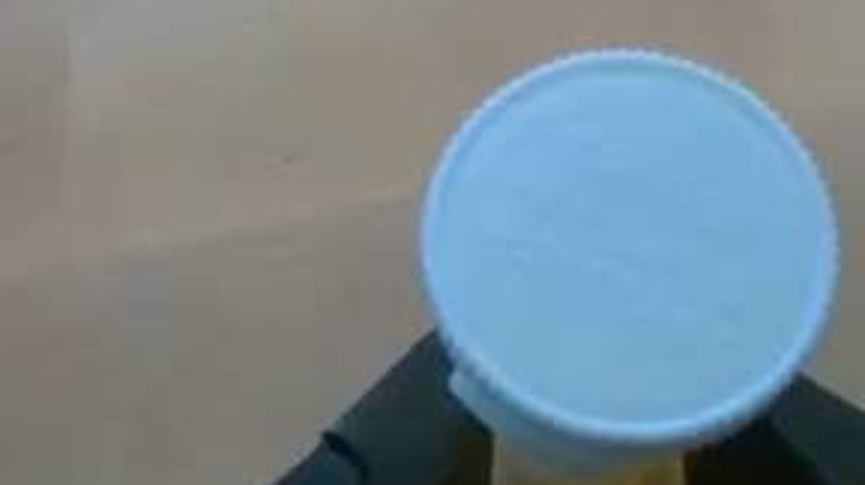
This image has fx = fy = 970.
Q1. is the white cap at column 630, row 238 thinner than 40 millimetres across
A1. yep

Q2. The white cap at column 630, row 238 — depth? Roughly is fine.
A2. It's about 0.06 metres away.

